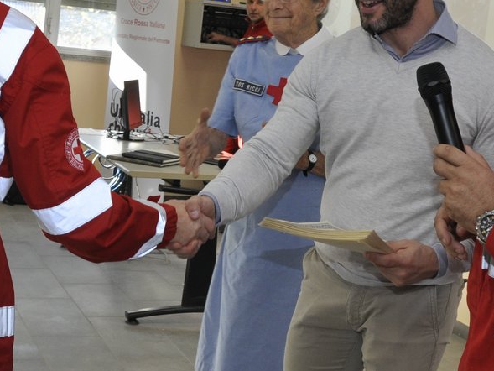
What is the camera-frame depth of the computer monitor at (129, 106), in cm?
555.1
